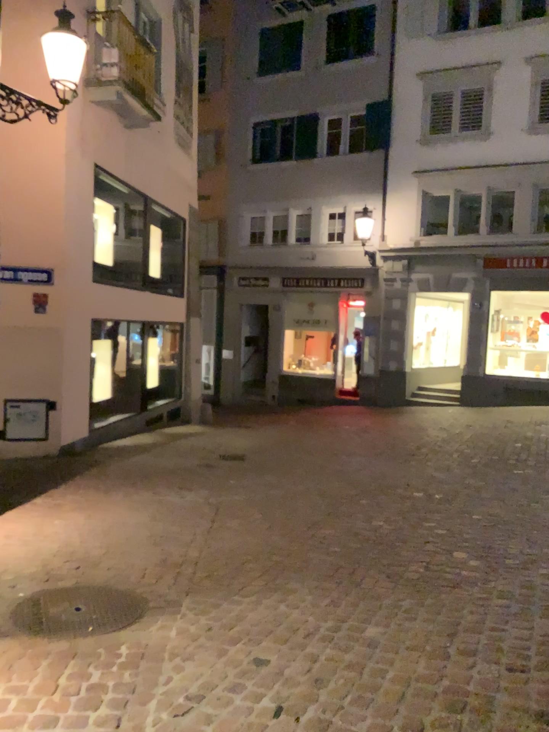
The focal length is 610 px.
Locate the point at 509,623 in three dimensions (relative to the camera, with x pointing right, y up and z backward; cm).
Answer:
(109, -122, -282)

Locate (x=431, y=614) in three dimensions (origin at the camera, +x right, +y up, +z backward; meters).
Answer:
(0.77, -1.24, -2.96)

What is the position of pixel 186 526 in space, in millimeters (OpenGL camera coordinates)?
(-682, -1310, -4766)

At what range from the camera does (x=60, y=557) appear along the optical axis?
3.96m

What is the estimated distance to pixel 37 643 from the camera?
2789 millimetres

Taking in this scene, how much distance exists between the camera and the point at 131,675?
8.34 ft

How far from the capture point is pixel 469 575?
3.46m

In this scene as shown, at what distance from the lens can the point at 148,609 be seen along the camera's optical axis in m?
3.20

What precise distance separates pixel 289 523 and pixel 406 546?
105 cm

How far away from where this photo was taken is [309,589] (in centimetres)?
340

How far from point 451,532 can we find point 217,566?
1664mm

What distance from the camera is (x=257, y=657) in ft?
8.66

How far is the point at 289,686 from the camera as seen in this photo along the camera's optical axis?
2414mm

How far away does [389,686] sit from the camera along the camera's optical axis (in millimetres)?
2357
